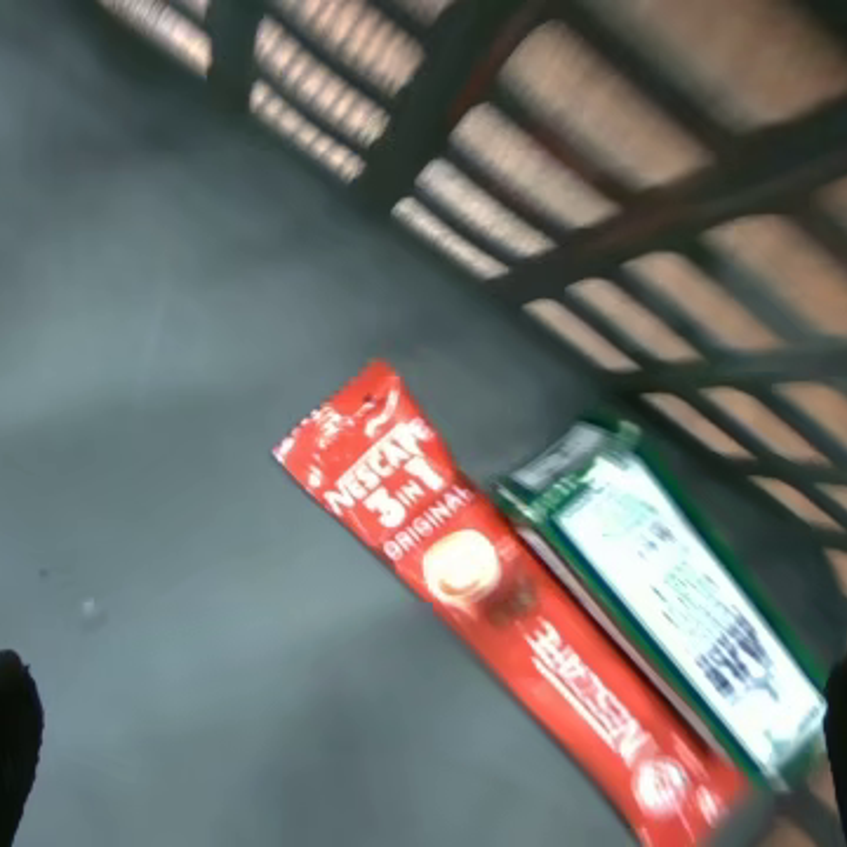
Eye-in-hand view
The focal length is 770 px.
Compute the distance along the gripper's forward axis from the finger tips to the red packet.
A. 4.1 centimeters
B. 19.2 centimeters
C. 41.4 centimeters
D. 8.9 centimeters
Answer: D. 8.9 centimeters
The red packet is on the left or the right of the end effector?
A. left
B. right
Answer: A. left
